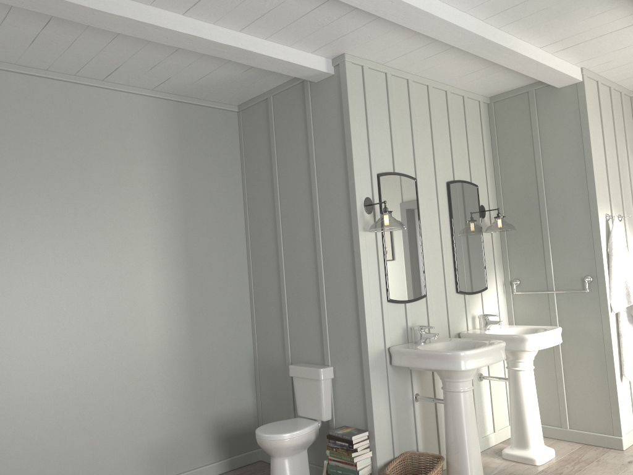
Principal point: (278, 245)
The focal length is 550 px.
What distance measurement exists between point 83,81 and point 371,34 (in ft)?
6.10

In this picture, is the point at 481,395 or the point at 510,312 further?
the point at 510,312

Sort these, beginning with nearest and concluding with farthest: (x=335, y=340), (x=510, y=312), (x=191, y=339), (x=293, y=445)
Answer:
(x=293, y=445) < (x=335, y=340) < (x=191, y=339) < (x=510, y=312)

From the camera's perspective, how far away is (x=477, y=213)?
14.2 ft

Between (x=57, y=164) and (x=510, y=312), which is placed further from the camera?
(x=510, y=312)

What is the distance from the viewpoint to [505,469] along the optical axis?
3.67 metres

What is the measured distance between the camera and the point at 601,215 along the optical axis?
4007 millimetres

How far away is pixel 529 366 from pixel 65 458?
312 centimetres

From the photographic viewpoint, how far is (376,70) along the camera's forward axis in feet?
12.1

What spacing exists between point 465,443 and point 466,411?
0.61 feet

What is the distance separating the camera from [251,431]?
4.18 m

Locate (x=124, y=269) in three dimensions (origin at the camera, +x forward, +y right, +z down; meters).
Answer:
(3.64, -1.03, 0.16)

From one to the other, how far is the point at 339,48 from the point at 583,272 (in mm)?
2463

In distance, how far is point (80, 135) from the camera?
354cm

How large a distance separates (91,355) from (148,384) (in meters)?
0.45

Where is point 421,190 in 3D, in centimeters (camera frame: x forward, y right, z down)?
(387, 101, -40)

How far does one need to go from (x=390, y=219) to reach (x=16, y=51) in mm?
2387

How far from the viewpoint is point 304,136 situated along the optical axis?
3.79 m

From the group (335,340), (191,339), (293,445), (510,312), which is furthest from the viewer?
(510,312)

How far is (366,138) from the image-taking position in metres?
3.55

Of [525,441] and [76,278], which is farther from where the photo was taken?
[525,441]

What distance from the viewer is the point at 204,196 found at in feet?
13.5

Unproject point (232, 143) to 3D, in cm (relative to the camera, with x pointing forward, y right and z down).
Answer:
(432, -36, -81)
